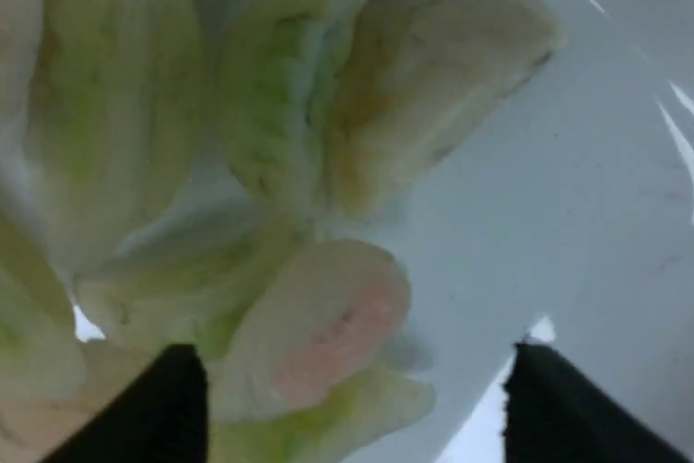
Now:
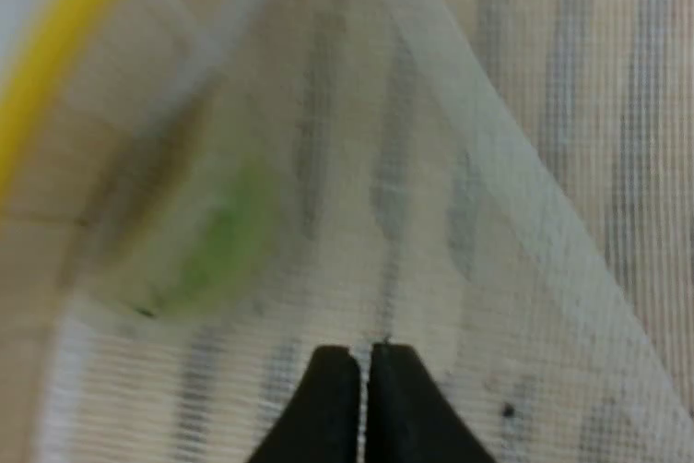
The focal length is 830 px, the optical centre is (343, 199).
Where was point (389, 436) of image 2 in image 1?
on the gripper
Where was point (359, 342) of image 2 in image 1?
on the gripper
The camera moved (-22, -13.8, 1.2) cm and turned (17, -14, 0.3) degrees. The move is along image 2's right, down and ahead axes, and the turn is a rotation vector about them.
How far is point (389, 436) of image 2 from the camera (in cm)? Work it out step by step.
Match in image 1: it moves with the camera, so can't triangulate
Depth: about 9.1 cm
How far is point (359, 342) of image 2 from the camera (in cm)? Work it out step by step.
Match in image 1: it moves with the camera, so can't triangulate
Depth: about 15.9 cm
